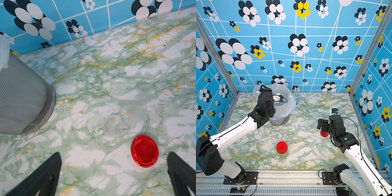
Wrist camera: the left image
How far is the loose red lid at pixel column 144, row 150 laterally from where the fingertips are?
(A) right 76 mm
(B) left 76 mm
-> (A) right 76 mm
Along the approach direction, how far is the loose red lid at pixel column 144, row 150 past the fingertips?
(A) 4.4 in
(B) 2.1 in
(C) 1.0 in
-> (A) 4.4 in
